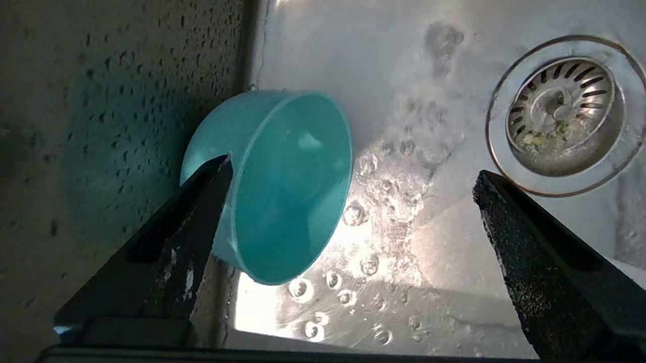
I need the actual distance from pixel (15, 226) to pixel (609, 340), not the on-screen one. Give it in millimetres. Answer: Approx. 147 millimetres
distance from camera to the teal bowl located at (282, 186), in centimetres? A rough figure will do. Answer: Approx. 24 centimetres
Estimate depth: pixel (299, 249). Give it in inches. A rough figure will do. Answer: Approx. 9 inches
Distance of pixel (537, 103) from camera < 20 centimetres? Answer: No
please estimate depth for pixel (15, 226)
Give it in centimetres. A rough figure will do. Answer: Approx. 9 centimetres
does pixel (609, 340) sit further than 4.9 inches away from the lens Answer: No
